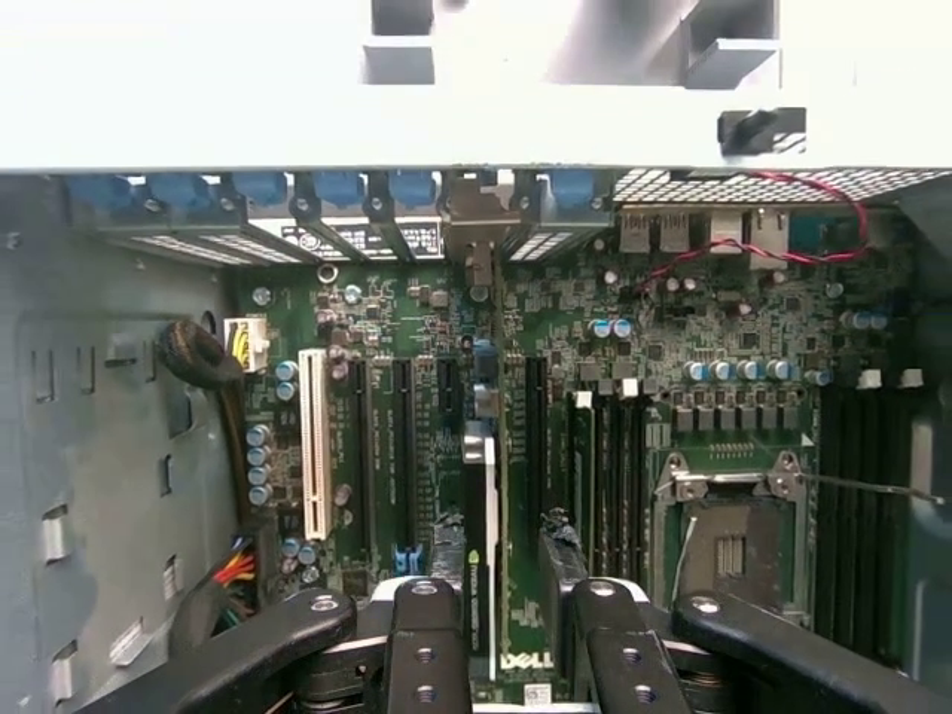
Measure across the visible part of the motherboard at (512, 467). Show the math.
Physical size ≈ 28.2 cm
Edge pixels: (255, 506), (839, 419)
Size in the image = √((839 - 255)² + (506 - 419)²) = 590 px
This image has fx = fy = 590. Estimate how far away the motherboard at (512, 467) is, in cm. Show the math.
Depth = focal length · physical size / size in the image = 590 · 28.2 / 590 = 28.2 cm
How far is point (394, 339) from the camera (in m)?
0.273
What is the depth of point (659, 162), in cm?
12.3
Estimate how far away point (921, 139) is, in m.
0.125
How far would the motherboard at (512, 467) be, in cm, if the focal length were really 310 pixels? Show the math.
Depth = focal length · physical size / size in the image = 310 · 28.2 / 590 = 14.8 cm
